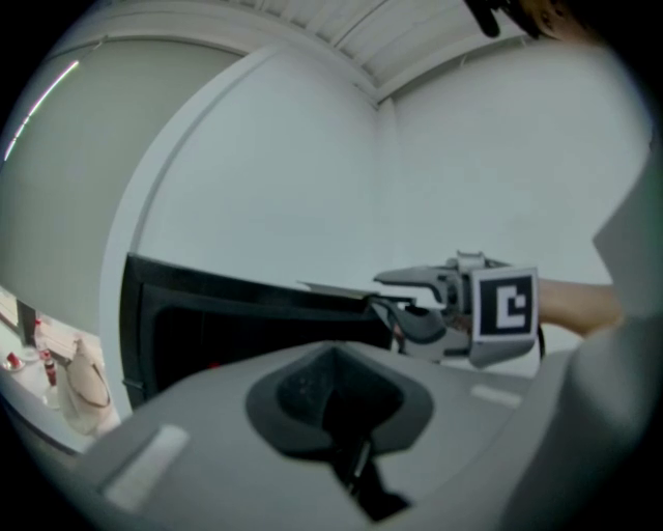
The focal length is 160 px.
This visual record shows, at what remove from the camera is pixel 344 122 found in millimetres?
738

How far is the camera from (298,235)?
1.811 feet

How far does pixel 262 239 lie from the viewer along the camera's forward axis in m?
0.478

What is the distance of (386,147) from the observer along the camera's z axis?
0.870 metres

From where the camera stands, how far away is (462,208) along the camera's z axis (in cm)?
51.9

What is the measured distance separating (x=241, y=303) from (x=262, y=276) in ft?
1.230

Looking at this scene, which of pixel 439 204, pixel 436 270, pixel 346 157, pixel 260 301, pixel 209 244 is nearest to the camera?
pixel 260 301

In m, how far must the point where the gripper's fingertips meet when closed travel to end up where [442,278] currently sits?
0.148

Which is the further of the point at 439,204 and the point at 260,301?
the point at 439,204

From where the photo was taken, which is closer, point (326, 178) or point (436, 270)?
point (436, 270)

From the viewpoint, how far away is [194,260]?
0.357 metres

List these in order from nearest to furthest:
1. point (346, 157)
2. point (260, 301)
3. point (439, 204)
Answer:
point (260, 301)
point (439, 204)
point (346, 157)

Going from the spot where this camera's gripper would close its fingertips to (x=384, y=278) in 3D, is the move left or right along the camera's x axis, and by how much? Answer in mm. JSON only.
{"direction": "right", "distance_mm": 66}

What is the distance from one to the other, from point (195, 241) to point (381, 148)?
3.817ft

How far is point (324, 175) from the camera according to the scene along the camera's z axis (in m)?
0.633

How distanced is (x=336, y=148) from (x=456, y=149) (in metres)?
0.618

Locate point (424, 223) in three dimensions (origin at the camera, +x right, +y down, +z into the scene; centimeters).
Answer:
(40.8, -18.9, 63.2)

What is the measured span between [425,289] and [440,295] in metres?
0.480

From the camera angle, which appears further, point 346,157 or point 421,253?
point 346,157

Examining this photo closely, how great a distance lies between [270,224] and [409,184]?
713mm

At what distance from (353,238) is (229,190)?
527 millimetres

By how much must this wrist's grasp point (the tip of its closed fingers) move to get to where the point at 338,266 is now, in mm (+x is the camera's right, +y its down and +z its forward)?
(12, -51, 536)

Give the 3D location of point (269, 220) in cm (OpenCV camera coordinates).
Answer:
(-21.4, -15.2, 49.4)

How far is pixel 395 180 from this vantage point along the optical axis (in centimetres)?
78.2

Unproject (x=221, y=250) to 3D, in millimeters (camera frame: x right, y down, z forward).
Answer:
(-333, -45, 404)

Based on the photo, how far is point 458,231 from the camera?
521 mm
